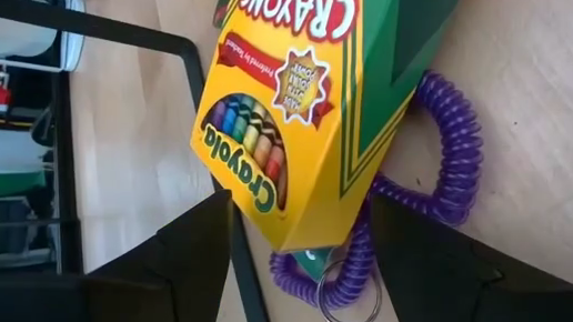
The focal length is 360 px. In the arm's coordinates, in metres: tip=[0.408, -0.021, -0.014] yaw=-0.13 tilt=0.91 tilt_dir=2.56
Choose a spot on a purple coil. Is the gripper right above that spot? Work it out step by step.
Purple coil: pixel (445, 205)
Going straight down, the gripper lands at: (298, 205)
Error right in the picture: about 0.033 m
Error up in the picture: about 0.001 m
Picture right, in the arm's axes = (cos(yaw), sin(yaw)) = (cos(-0.13), sin(-0.13)) = (0.992, -0.130)
Picture up, in the arm's axes = (-sin(yaw), cos(yaw)) = (0.130, 0.992)
Move = error right * picture right + error up * picture up = 0.033 * (0.992, -0.130) + 0.001 * (0.130, 0.992) = (0.033, -0.003) m
Goal = tip + move = (0.408, -0.021) + (0.033, -0.003) = (0.441, -0.024) m
Distance to move = sqrt(0.033^2 + (-0.003)^2) = 0.033 m
Lined up (within 0.02 m)? 0.033 >= 0.02, so no
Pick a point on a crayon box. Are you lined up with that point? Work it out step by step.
Crayon box: pixel (342, 2)
Going straight down, the gripper lands at: (298, 205)
Error right in the picture: about 0.019 m
Error up in the picture: about 0.056 m
Picture right, in the arm's axes = (cos(yaw), sin(yaw)) = (cos(-0.13), sin(-0.13)) = (0.992, -0.130)
Picture up, in the arm's axes = (-sin(yaw), cos(yaw)) = (0.130, 0.992)
Move = error right * picture right + error up * picture up = 0.019 * (0.992, -0.130) + 0.056 * (0.130, 0.992) = (0.026, 0.053) m
Goal = tip + move = (0.408, -0.021) + (0.026, 0.053) = (0.434, 0.032) m
Distance to move = sqrt(0.026^2 + 0.053^2) = 0.059 m
Lined up (within 0.02 m)? 0.059 >= 0.02, so no
